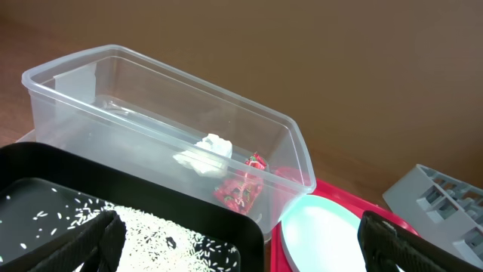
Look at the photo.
Tell me the distance from the viewpoint to the black tray at (39, 168).
Answer:
25.4 cm
I need to line up with the black tray at (39, 168). How far sideways?
Answer:
21.2 cm left
